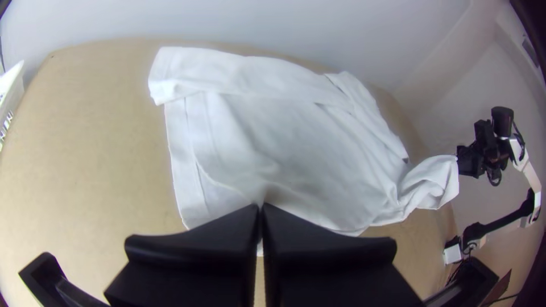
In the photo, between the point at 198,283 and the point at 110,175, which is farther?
the point at 110,175

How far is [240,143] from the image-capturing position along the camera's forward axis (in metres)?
0.230

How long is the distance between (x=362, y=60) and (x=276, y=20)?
0.442 metres

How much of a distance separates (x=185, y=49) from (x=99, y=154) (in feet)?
0.700

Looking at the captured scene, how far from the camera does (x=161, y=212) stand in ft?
0.557

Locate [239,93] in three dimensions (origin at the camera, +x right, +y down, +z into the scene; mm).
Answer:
(-30, -95, 282)

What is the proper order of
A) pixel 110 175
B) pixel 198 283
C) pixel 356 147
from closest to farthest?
pixel 198 283, pixel 110 175, pixel 356 147

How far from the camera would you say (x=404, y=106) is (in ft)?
3.419

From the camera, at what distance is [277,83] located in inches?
12.58

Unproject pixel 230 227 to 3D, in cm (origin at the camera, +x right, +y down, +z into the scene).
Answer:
(-1.0, 2.4, 6.4)

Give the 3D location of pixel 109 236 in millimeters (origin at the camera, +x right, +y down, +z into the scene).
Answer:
(-141, 75, 134)

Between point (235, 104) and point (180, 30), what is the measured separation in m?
0.333

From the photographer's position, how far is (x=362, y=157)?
32.3 cm

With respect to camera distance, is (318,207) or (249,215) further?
(318,207)

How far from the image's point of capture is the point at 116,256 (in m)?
0.128

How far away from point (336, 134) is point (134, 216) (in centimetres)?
32.6

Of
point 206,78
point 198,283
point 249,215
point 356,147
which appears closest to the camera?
point 198,283

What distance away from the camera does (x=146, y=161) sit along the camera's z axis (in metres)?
0.188

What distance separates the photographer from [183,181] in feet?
0.627

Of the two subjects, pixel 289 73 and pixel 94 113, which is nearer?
pixel 94 113

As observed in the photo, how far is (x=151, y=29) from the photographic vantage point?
36.3 centimetres

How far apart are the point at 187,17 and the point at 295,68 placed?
1.006 ft

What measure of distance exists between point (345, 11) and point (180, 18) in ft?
1.598
